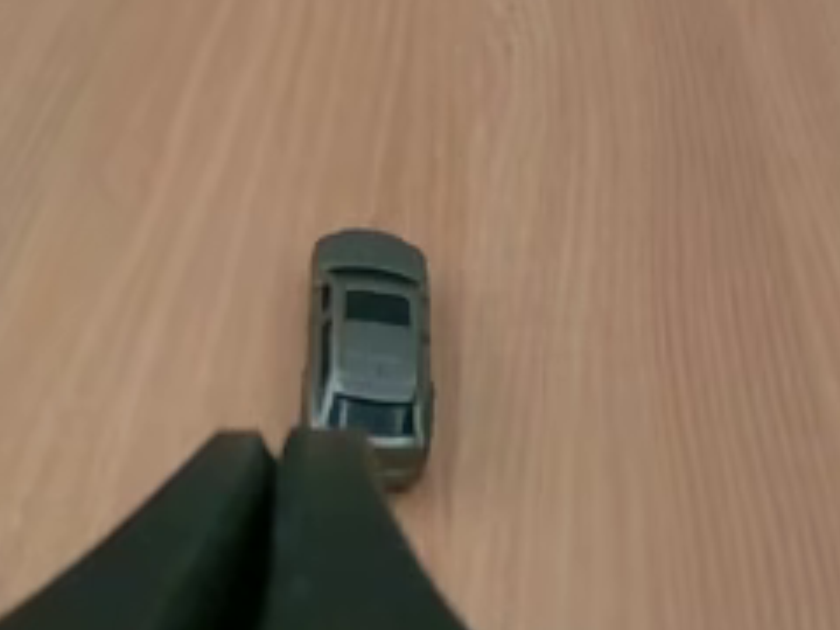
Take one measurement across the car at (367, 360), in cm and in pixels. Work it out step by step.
Physical span ≈ 2.4 cm
Edges: (309, 360), (428, 360)
Span in the image = 428 - 309 = 119 px
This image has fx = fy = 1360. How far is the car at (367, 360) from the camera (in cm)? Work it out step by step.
Depth = focal length × physical span / span in the image = 1360 × 2.4 / 119 = 27.4 cm
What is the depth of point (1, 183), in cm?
32.9
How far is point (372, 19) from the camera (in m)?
0.412
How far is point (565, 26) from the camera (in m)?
0.423
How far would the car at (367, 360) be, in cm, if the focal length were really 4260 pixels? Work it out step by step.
Depth = focal length × physical span / span in the image = 4260 × 2.4 / 119 = 85.9 cm
